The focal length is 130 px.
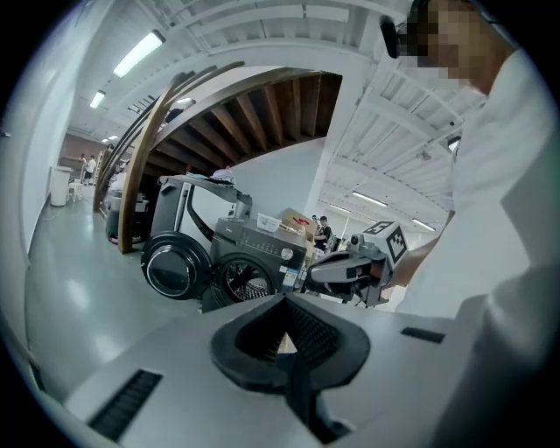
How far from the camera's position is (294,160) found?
210.4cm

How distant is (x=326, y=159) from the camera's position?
230.1 cm

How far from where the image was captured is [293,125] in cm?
161.1

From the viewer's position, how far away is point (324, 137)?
6.435ft

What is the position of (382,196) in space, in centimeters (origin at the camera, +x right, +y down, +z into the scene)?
(296.5, -88.5, 326.4)

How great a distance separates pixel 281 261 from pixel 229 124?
164.0 centimetres

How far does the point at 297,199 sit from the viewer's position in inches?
85.48

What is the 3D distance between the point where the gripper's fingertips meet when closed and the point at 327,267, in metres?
0.13

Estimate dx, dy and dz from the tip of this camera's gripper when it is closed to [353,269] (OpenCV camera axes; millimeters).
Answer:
(111, 18, 89)

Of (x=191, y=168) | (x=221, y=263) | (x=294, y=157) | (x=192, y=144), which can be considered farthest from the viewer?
(x=294, y=157)

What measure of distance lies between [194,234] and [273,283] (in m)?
0.72

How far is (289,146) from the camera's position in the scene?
2.07m

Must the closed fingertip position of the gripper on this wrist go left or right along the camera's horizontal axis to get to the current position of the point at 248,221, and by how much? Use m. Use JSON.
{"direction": "left", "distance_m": 0.254}

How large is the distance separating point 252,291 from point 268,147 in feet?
7.09

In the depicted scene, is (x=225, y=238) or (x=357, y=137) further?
(x=357, y=137)

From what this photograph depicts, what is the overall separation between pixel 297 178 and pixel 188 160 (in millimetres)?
1737

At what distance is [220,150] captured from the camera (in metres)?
1.68

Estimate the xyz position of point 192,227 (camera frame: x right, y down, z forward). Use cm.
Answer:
(-70.1, 1.1, 93.1)

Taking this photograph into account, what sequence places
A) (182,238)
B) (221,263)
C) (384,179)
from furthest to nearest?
(384,179), (221,263), (182,238)

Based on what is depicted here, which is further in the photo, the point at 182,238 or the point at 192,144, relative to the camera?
the point at 192,144

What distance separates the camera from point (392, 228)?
190 millimetres

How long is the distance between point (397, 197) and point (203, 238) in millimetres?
4297

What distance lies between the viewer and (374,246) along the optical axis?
0.659 ft

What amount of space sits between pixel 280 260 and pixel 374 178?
2.96 m

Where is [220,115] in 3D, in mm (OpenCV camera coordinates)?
(-647, -1194, 1087)

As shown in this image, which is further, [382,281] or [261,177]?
[261,177]

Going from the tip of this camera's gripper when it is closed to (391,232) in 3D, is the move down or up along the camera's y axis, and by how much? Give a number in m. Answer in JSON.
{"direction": "up", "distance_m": 0.043}
